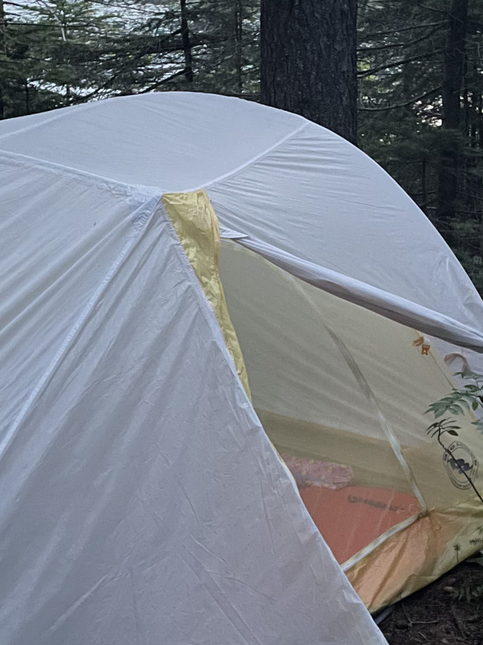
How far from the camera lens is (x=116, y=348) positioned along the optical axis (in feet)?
9.25

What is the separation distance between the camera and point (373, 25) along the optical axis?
10.0 metres

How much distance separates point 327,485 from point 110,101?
2002mm

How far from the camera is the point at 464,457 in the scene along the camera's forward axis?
4.45 metres

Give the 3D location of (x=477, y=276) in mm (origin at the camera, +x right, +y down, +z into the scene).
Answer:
(1514, -299, 6049)

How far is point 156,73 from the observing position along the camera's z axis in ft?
30.5

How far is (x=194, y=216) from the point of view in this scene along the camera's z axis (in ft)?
9.81

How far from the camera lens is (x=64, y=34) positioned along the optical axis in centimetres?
931

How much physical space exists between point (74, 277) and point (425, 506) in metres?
2.21

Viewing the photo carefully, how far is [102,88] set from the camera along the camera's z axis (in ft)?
28.9

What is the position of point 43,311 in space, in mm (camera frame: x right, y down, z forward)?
(-584, -36, 2913)

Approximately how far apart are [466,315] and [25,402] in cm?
221

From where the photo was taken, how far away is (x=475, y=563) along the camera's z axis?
4193 millimetres

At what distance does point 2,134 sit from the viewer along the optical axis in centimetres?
367

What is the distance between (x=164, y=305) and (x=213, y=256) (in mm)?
248

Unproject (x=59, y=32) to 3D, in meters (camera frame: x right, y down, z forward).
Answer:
(-1.74, -2.79, 9.27)

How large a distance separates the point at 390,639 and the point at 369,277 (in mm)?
1415

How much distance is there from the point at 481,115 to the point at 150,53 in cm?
371
